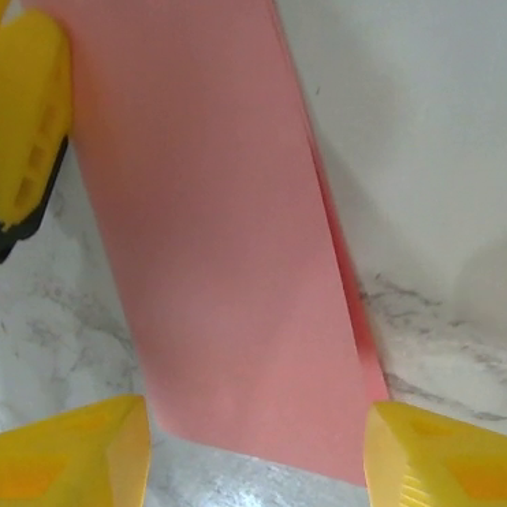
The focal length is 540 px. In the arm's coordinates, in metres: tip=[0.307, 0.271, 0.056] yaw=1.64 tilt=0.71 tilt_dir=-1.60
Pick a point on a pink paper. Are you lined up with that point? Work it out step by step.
Pink paper: at (198, 157)
Spot straight below the gripper: (382, 322)
Offset right in the image ≈ -0.058 m
Offset up in the image ≈ 0.030 m
Image right, in the arm's axes = (cos(yaw), sin(yaw)) = (cos(1.64), sin(1.64)) = (-0.069, 0.998)
Image up, in the arm's axes = (-sin(yaw), cos(yaw)) = (-0.998, -0.069)
Move = offset right × image right + offset up × image up = -0.058 × (-0.069, 0.998) + 0.030 × (-0.998, -0.069) = (-0.026, -0.060) m
New position = tip + move = (0.307, 0.271) + (-0.026, -0.060) = (0.281, 0.211) m
Length of the move = √((-0.026)² + (-0.060)²) = 0.065 m
Lined up (within 0.02 m)? 0.065 ≥ 0.02, so no
